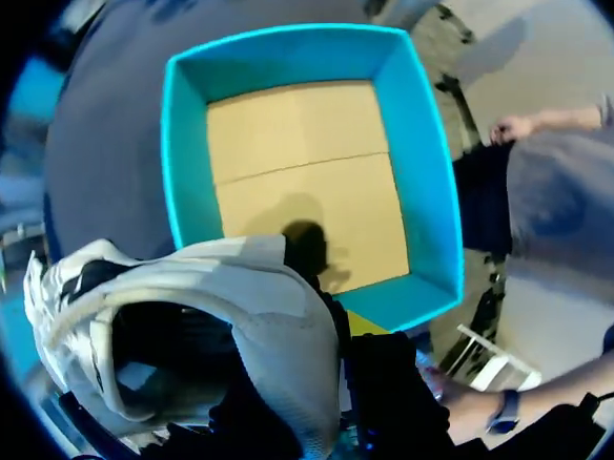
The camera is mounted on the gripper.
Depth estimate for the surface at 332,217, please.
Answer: 336 mm.
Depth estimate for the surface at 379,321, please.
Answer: 237 mm.
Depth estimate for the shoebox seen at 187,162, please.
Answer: 228 mm.
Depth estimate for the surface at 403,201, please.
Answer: 326 mm.
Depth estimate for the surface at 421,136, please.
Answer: 234 mm.
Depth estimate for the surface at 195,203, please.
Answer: 239 mm.
